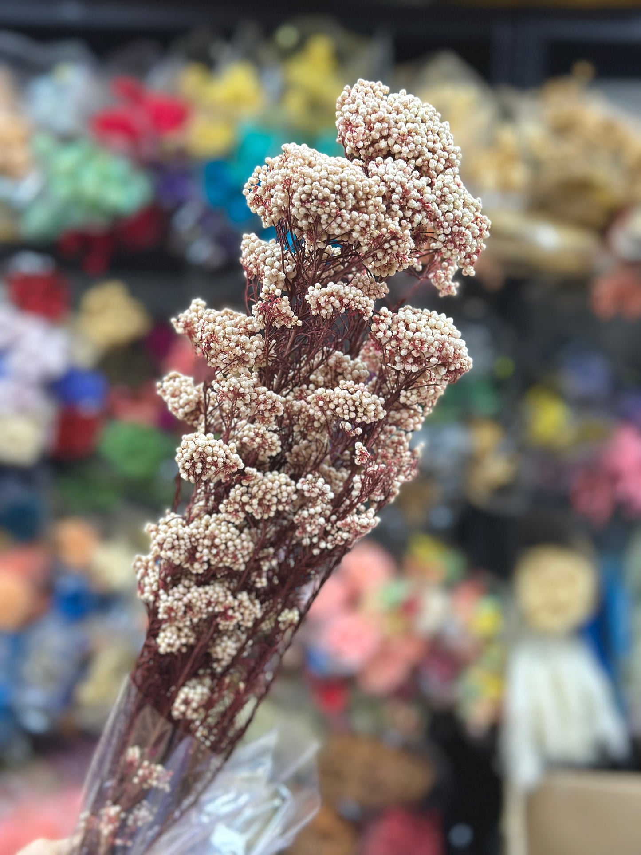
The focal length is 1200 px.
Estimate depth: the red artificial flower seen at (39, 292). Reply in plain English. Looks like 2.18 m.
